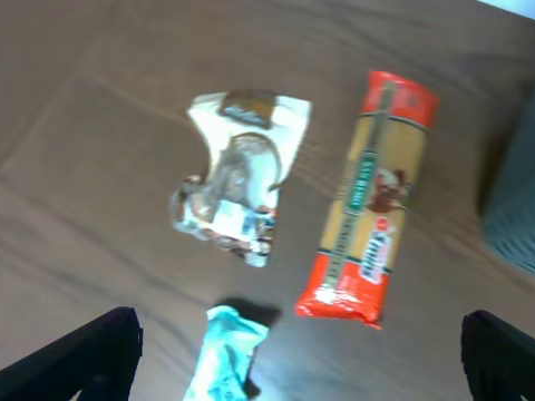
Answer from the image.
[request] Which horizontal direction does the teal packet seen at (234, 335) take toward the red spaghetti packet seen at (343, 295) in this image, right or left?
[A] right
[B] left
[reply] A
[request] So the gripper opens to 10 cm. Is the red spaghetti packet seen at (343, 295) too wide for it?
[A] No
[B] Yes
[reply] A
